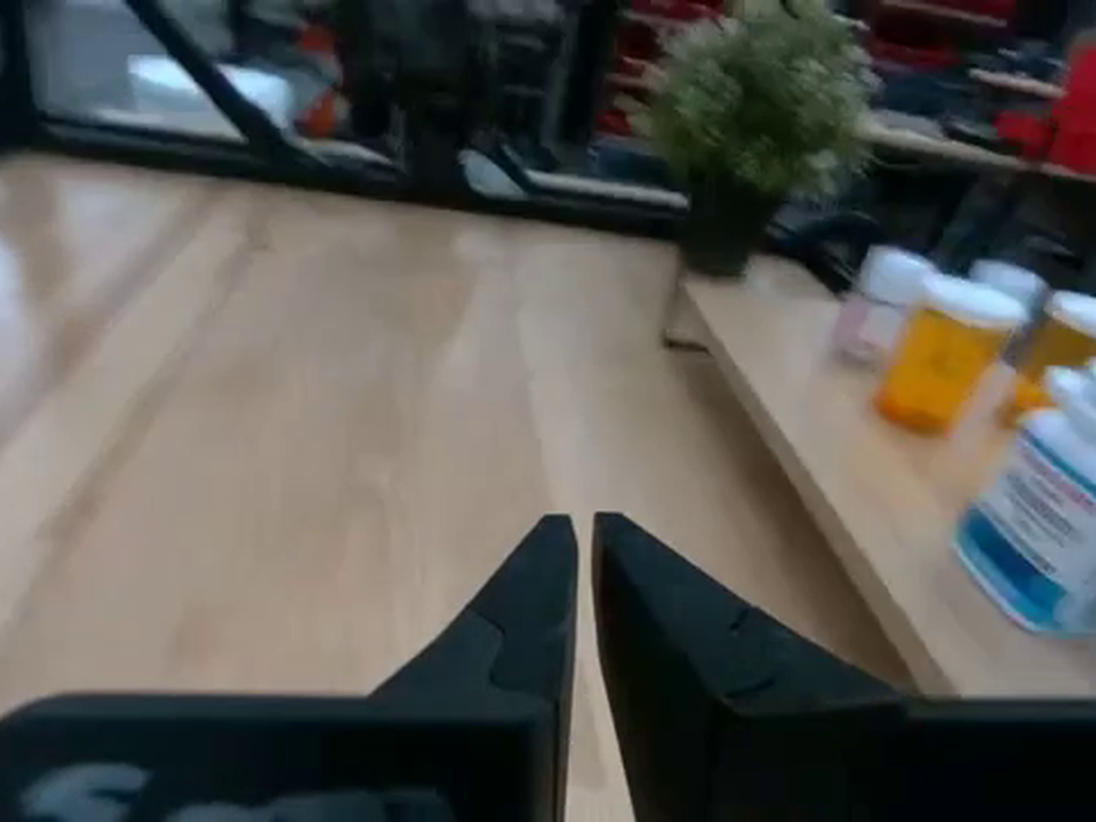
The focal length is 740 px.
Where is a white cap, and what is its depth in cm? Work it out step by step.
Position in the image: (973, 304)
Opposite edges: (926, 292), (1026, 317)
Span in the image = √((1026 − 926)² + (317 − 292)²) = 103 px
Real span ≈ 4.4 cm
Depth = focal length × real span / span in the image = 740 × 4.4 / 103 = 31.6 cm
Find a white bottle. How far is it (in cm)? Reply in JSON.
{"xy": [1069, 533], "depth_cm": 22.7}
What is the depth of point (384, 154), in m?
0.700
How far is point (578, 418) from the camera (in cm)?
40.7
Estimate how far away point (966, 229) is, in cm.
283.4
